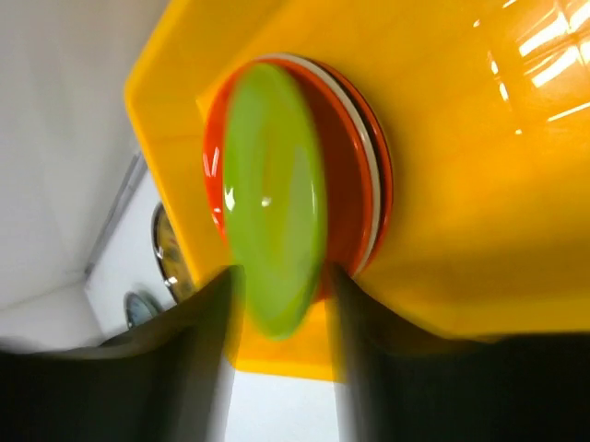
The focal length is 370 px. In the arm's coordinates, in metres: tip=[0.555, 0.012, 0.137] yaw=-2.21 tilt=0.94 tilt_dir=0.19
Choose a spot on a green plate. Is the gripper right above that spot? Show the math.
Green plate: at (272, 193)
Going straight down, the gripper lands at: (325, 253)
Error right in the image: about -0.030 m
Error up in the image: about 0.024 m
Image right, in the arm's axes = (cos(yaw), sin(yaw)) = (cos(-2.21), sin(-2.21)) = (-0.597, -0.803)
Image up, in the arm's axes = (-sin(yaw), cos(yaw)) = (0.803, -0.597)
Move = error right * image right + error up * image up = -0.030 * (-0.597, -0.803) + 0.024 * (0.803, -0.597) = (0.037, 0.010) m
Target = tip + move = (0.555, 0.012) + (0.037, 0.010) = (0.592, 0.022) m
Distance to move = sqrt(0.037^2 + 0.010^2) = 0.038 m
Lined up (within 0.02 m)? 0.038 >= 0.02, so no
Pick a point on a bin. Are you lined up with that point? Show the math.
Bin: at (461, 184)
Going straight down, the gripper lands at: (325, 253)
Error right in the image: about 0.030 m
Error up in the image: about 0.025 m
Image right, in the arm's axes = (cos(yaw), sin(yaw)) = (cos(-2.21), sin(-2.21)) = (-0.597, -0.803)
Image up, in the arm's axes = (-sin(yaw), cos(yaw)) = (0.803, -0.597)
Move = error right * image right + error up * image up = 0.030 * (-0.597, -0.803) + 0.025 * (0.803, -0.597) = (0.002, -0.039) m
Target = tip + move = (0.555, 0.012) + (0.002, -0.039) = (0.557, -0.027) m
Distance to move = sqrt(0.002^2 + (-0.039)^2) = 0.039 m
Lined up (within 0.02 m)? 0.039 >= 0.02, so no
